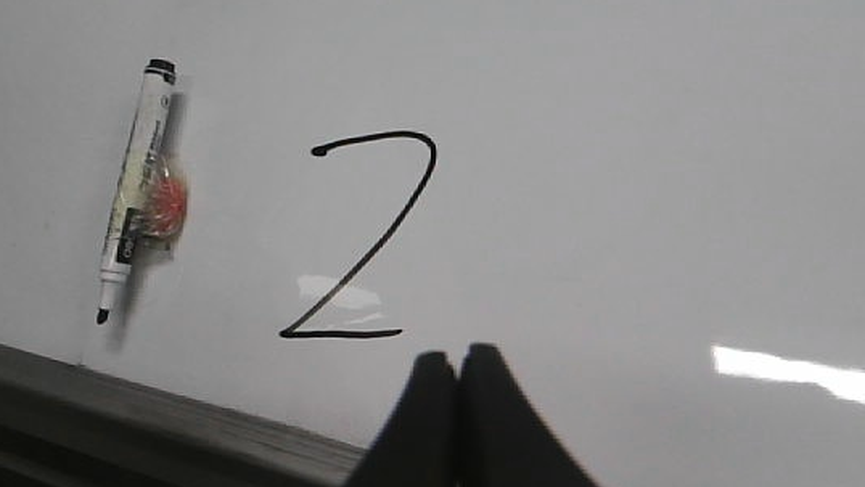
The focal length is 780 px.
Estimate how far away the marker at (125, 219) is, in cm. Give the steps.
Actual size ≈ 14.0 cm
Endpoints: (101, 324), (164, 60)
Size in pixels = √((164 − 101)² + (324 − 60)²) = 271 px
Distance = focal length × actual size / size in pixels = 780 × 14.0 / 271 = 40.3 cm
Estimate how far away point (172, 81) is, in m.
0.42
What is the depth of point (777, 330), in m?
0.30
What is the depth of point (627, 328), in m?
0.32
